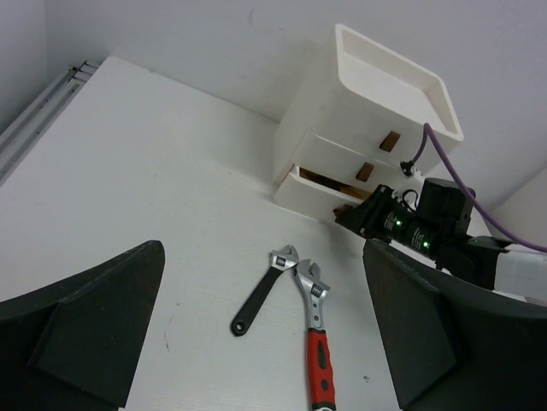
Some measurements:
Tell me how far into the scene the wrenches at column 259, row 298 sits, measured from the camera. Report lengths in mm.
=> Maybe 487 mm.
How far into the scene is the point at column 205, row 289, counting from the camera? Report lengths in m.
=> The point at column 205, row 289 sits about 0.469 m away.
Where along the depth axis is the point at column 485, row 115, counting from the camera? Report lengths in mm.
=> The depth is 814 mm.
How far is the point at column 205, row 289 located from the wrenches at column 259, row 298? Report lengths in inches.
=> Roughly 3.1 in in a straight line.
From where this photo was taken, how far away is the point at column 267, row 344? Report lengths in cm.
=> The camera is 45.6 cm from the point at column 267, row 344.
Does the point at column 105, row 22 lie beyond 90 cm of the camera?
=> No.
